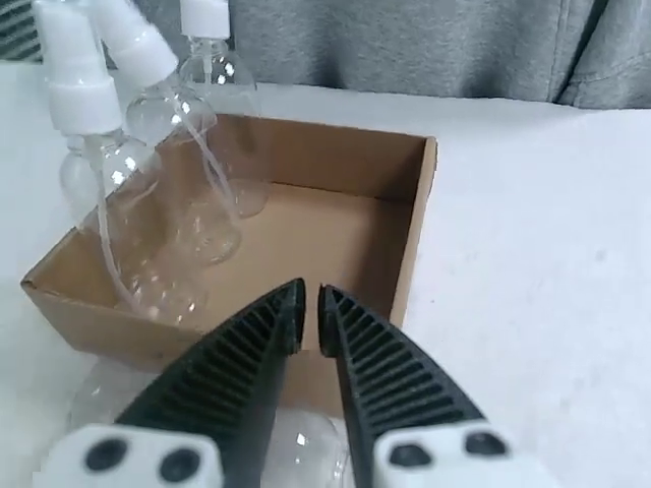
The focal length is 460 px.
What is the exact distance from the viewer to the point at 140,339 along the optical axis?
206 mm

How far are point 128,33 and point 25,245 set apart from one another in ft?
0.588

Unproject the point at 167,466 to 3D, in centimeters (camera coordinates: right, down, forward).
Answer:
(-2.6, 3.4, 7.0)

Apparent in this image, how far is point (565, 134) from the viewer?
42.3 centimetres

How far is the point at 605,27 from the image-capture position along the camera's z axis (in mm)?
404

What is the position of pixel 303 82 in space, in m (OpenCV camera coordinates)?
(-0.033, -0.171, 0.487)

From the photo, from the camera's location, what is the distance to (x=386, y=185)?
0.322 m

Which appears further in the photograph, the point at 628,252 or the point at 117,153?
the point at 628,252

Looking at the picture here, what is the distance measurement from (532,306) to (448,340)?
0.061 meters

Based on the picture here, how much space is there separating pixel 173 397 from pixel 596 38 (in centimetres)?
47.1

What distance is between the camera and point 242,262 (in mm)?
280

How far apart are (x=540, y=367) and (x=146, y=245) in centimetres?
22.3

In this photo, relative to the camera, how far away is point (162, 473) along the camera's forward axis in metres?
0.068

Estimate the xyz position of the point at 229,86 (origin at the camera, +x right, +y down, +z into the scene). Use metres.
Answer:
(-0.062, -0.093, 0.271)

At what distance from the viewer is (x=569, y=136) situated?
42.1 cm

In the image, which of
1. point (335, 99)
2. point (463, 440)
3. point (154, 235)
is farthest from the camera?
point (335, 99)

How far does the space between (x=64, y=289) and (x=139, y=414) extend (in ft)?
0.535

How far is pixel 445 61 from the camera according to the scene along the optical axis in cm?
45.0

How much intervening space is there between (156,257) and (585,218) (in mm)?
297

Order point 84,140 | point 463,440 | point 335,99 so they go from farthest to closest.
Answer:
point 335,99, point 84,140, point 463,440

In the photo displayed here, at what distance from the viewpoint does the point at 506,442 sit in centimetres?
7.7

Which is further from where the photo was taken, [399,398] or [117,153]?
[117,153]

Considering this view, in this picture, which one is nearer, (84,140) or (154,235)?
(84,140)
